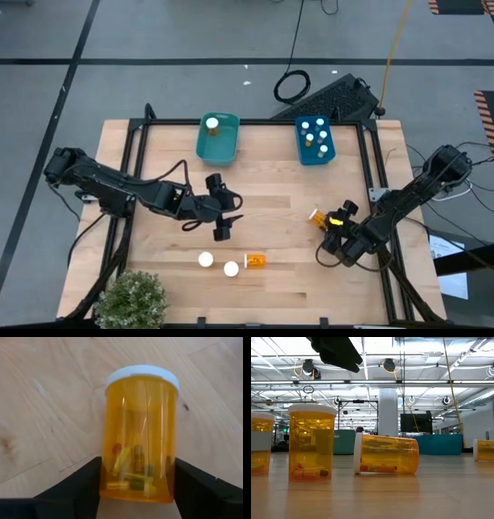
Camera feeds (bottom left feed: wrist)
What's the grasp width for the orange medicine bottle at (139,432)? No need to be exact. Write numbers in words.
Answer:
Four centimetres
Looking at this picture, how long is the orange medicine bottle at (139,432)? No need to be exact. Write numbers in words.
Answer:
Seven centimetres
